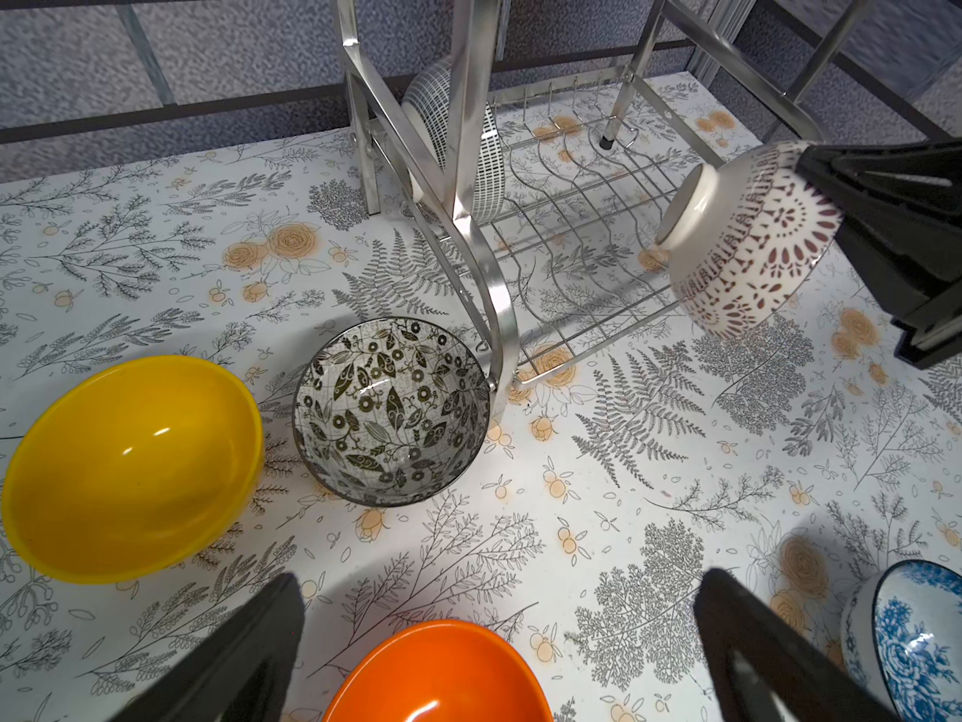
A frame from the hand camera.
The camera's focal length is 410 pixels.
<question>if the hand moves 100 mm straight ahead, does it still fall short of the dark floral bowl at <391, 399>
(A) Yes
(B) No</question>
<answer>A</answer>
<question>How far do I shift left or right to line up with the dish rack at <571, 197>?
(A) left by 87 mm
(B) right by 87 mm</question>
<answer>B</answer>
<question>how do i move the hand so it points straight at the orange bowl at <443, 672>, left/right and up/down
(A) left by 28 mm, then up by 153 mm
(B) left by 28 mm, then down by 153 mm
(C) right by 28 mm, then up by 153 mm
(D) right by 28 mm, then down by 153 mm</question>
<answer>B</answer>
<question>To line the hand up with the white lattice bowl at <427, 96>, how far left or right, and how far up or down?
(A) right by 46 mm, then down by 112 mm
(B) left by 46 mm, then up by 112 mm
(C) left by 46 mm, then down by 112 mm
(D) right by 46 mm, then up by 112 mm</question>
<answer>B</answer>
<question>How far is the dark floral bowl at <391, 399> laterally from where the fingertips are?
(A) right by 77 mm
(B) left by 77 mm</question>
<answer>B</answer>
<question>Can you tell me the distance from the gripper's fingers to the yellow bowl at <134, 467>?
(A) 441 mm
(B) 745 mm
(C) 1258 mm
(D) 261 mm</question>
<answer>D</answer>
<question>Going 80 mm along the direction the fingers point: short of the orange bowl at <443, 672> still?
(A) No
(B) Yes</question>
<answer>A</answer>
<question>How far does the hand need to go straight ahead to be even with the dish rack at <571, 197>?
(A) 430 mm
(B) 132 mm
(C) 73 mm
(D) 238 mm</question>
<answer>A</answer>
